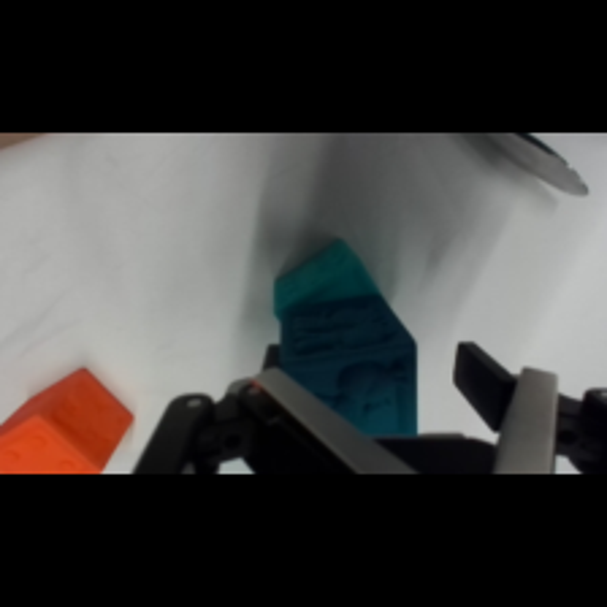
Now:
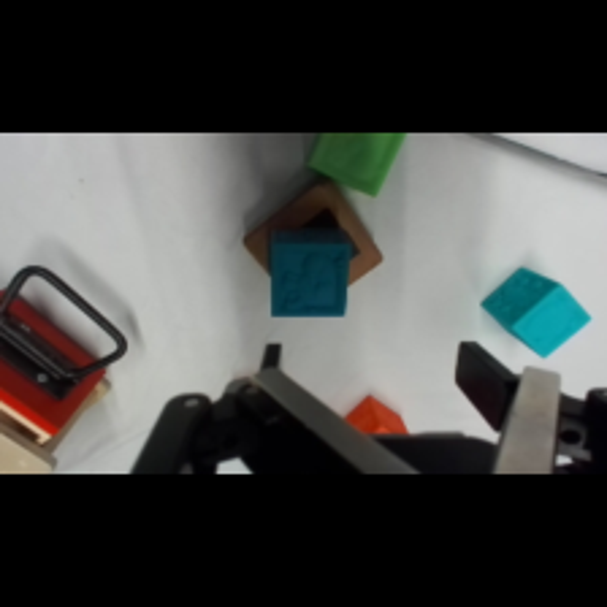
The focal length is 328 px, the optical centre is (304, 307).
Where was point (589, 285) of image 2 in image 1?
[442, 302]
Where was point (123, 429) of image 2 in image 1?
out of view
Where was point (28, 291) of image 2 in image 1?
out of view
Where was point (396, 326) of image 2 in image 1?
[139, 265]
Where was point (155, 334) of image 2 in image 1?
out of view
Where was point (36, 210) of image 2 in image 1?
out of view
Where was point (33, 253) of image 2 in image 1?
out of view
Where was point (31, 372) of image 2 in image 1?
out of view
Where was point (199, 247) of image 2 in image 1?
out of view
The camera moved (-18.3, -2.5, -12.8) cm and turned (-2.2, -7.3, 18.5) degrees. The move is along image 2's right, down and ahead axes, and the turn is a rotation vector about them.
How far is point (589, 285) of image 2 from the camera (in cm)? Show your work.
In image 1: (442, 302)
Lens distortion: small
Corrected for the turn = (442, 302) rotated by (2.2, 7.3, -18.5) degrees = (483, 235)
Parallax in x = 483 - 589 = -106 px
Pixels from centre = 483 - 304 = 179 px
Depth = (focal length * move right - pixels from centre * move ahead) / parallax = (328 * (-18.3) - 179 * (-12.8)) / (-106) = (-6002.4 - (-2291.2)) / (-106) = -3711.2 / (-106) = 35.0 cm
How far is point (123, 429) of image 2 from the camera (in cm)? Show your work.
In image 1: out of view, so can't triangulate
Estimated depth ~ 37.6 cm
